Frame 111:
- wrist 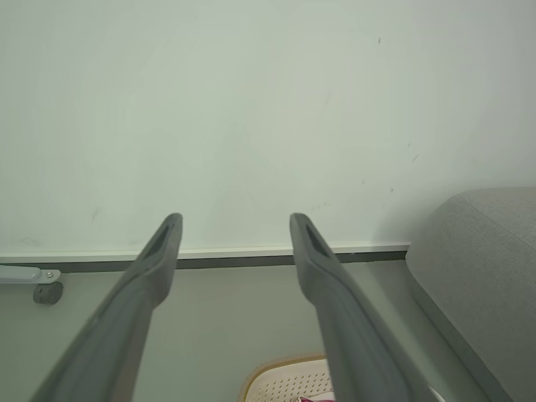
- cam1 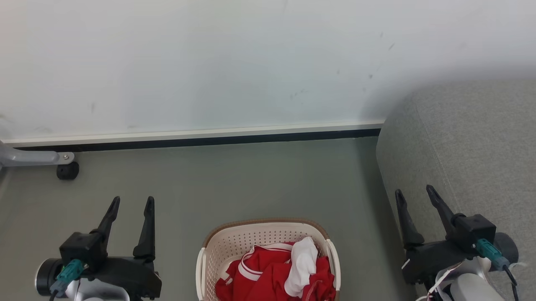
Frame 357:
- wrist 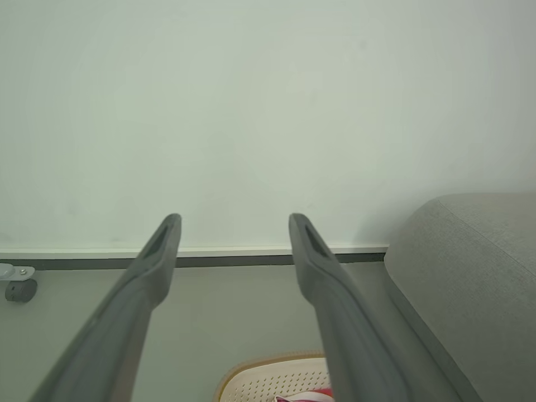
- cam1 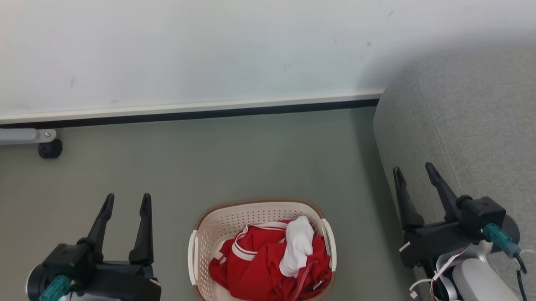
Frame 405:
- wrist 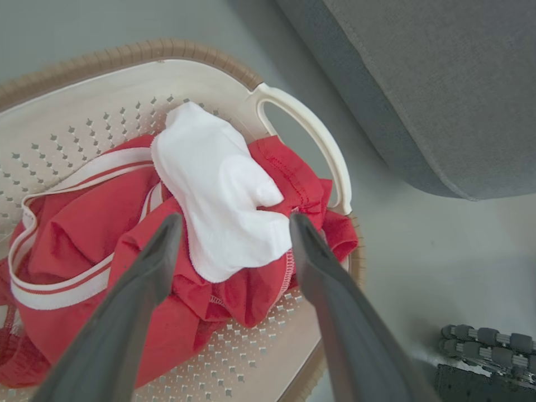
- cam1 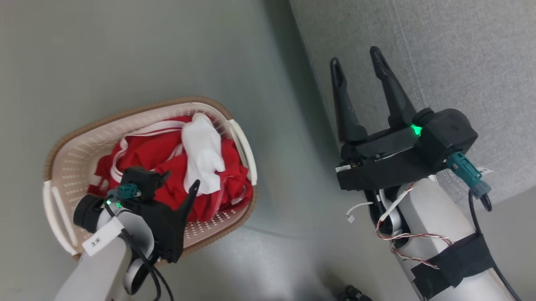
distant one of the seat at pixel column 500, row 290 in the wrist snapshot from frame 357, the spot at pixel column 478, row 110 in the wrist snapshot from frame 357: The spot at pixel column 478, row 110 in the wrist snapshot from frame 357.
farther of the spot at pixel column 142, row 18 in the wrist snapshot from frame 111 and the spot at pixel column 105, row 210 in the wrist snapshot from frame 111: The spot at pixel column 105, row 210 in the wrist snapshot from frame 111.
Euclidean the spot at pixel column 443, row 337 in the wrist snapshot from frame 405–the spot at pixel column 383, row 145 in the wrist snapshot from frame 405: 302 millimetres.
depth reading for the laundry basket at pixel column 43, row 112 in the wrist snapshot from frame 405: 135 millimetres.
